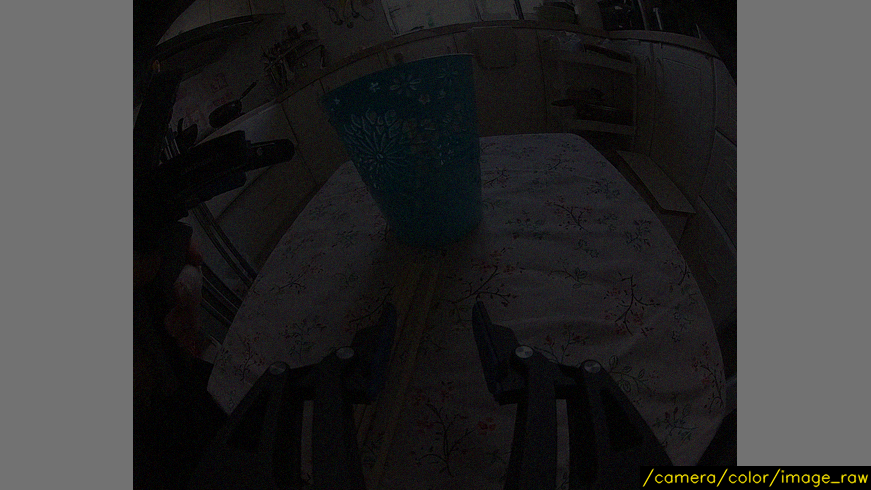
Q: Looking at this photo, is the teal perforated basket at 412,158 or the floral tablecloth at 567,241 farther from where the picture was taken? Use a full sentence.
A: Ranking the teal perforated basket at 412,158 and the floral tablecloth at 567,241 by depth, the farther comes out as the floral tablecloth.
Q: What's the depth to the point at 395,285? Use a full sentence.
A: Along the camera's viewing axis, the point at 395,285 is 19.3 centimetres out.
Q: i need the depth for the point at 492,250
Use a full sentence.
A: From the viewpoint of this photo, the point at 492,250 is 19.7 centimetres away.
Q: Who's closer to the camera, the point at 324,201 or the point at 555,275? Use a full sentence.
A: Weighing the point at 324,201 against the point at 555,275 for camera distance, the nearer is the point at 555,275.
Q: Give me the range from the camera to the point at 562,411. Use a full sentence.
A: From the lens, the point at 562,411 is about 9.2 centimetres away.
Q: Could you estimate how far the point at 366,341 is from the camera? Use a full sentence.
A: Along the camera's viewing axis, the point at 366,341 is 8.7 centimetres out.
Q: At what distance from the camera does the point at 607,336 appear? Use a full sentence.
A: In this image, the depth of the point at 607,336 is roughly 11.4 centimetres.
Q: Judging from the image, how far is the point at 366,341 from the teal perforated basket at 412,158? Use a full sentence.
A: The distance separating the point at 366,341 and the teal perforated basket at 412,158 is roughly 11.9 centimetres.
